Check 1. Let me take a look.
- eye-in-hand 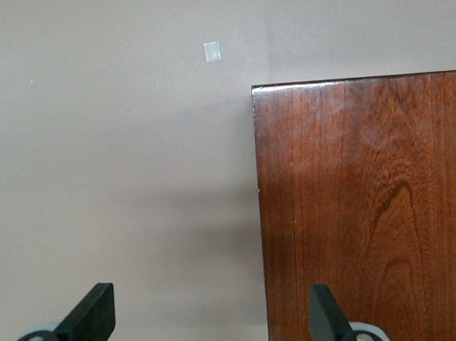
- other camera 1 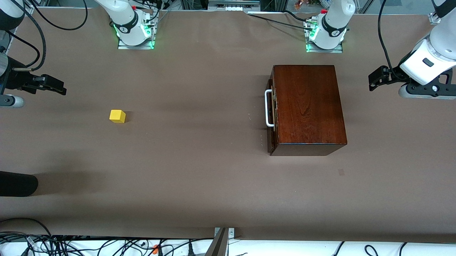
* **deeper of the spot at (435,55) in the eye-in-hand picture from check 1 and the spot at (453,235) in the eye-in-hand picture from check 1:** the spot at (435,55) in the eye-in-hand picture from check 1
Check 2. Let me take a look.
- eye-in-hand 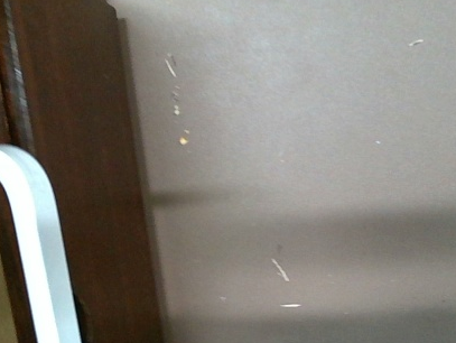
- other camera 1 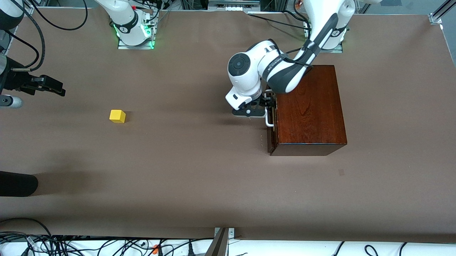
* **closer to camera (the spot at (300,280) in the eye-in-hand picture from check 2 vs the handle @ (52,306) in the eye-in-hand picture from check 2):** the handle @ (52,306) in the eye-in-hand picture from check 2
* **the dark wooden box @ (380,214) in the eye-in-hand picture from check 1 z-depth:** 0.363 meters
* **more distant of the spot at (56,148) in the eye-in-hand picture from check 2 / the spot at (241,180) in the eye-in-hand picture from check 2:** the spot at (241,180) in the eye-in-hand picture from check 2
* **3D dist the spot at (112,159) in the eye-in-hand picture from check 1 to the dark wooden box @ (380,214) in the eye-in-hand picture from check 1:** 0.436 meters
